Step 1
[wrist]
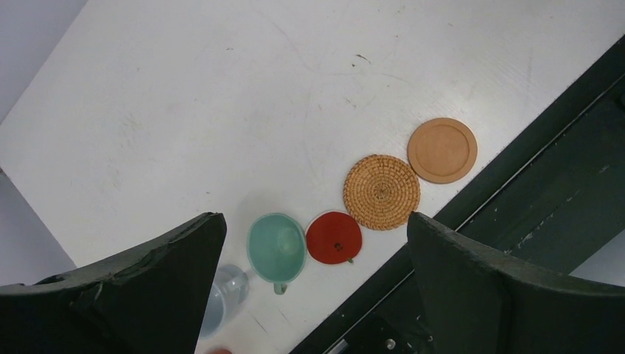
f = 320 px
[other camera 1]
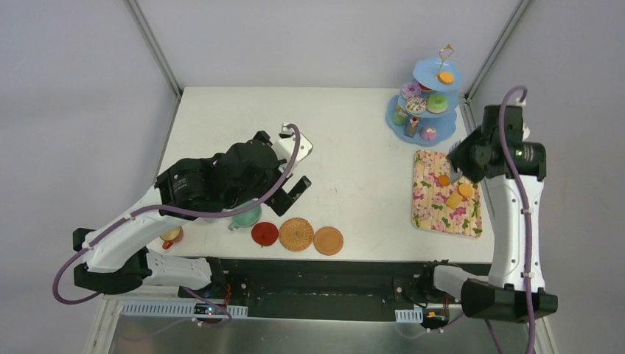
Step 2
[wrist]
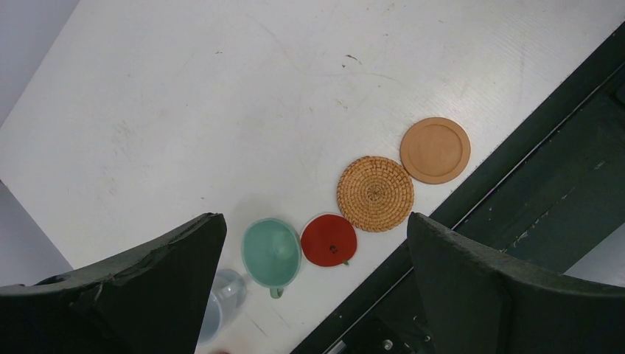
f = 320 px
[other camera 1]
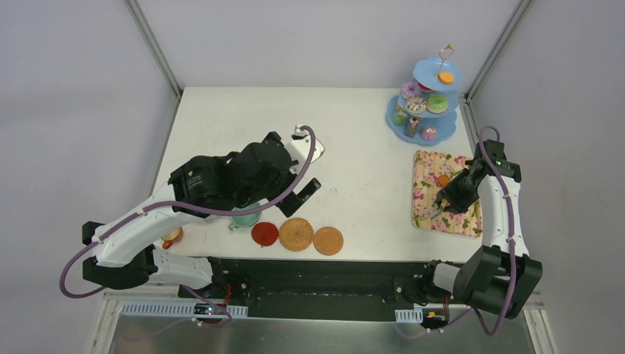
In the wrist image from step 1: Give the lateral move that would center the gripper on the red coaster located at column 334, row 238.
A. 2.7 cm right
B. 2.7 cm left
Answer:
A. 2.7 cm right
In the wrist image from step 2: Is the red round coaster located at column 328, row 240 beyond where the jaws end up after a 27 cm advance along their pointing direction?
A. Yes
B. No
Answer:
B. No
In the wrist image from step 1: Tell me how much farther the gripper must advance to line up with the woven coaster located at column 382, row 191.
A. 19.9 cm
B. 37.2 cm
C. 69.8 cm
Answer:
A. 19.9 cm
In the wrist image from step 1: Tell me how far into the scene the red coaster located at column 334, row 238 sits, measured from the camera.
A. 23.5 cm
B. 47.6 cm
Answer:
B. 47.6 cm
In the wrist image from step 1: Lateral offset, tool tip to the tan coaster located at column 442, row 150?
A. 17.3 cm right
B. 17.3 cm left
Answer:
A. 17.3 cm right
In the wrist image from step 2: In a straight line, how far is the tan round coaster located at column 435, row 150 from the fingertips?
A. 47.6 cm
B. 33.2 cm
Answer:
B. 33.2 cm
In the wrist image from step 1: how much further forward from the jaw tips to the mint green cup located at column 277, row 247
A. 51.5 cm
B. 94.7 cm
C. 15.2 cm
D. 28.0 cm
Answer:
C. 15.2 cm
